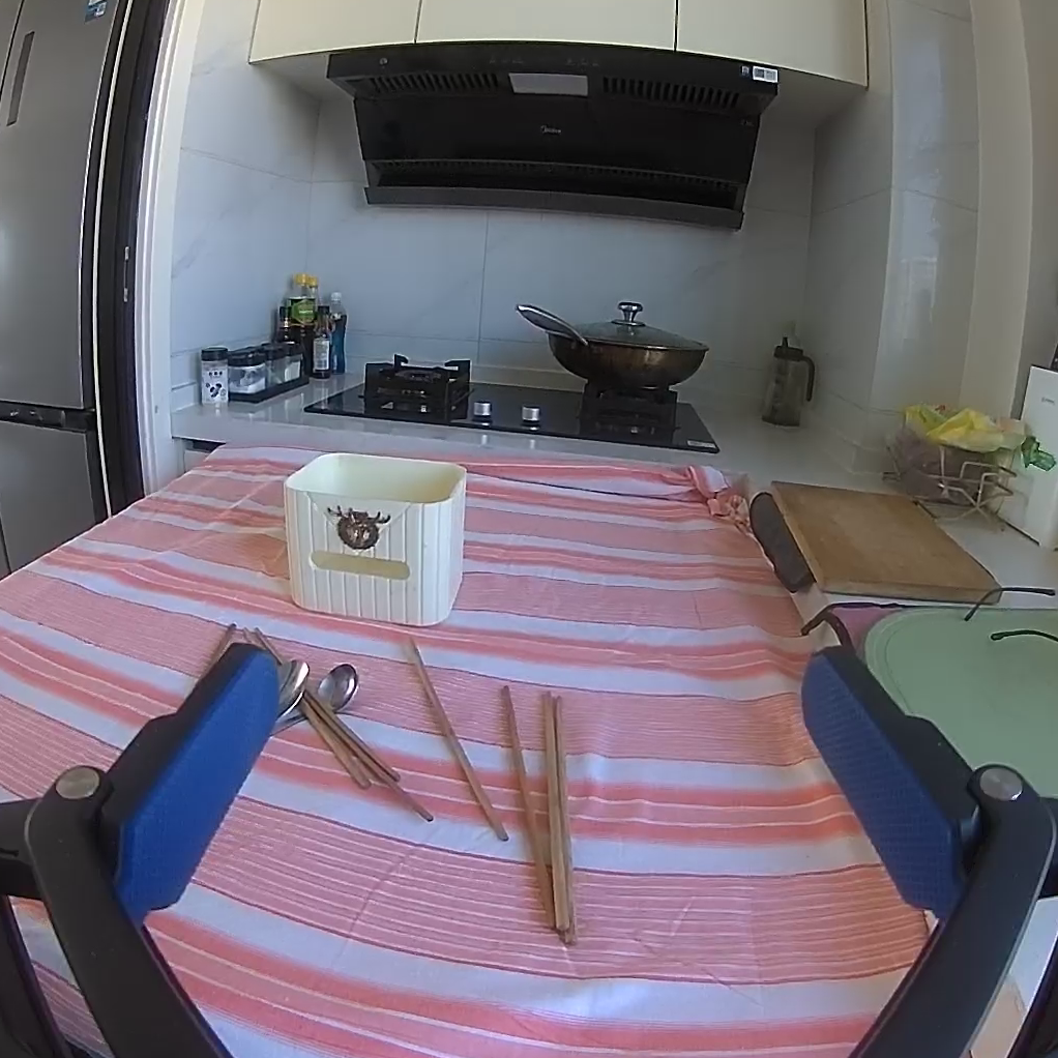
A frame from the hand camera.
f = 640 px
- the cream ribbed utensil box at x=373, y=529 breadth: 16.5 centimeters
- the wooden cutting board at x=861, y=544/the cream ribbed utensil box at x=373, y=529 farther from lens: The wooden cutting board
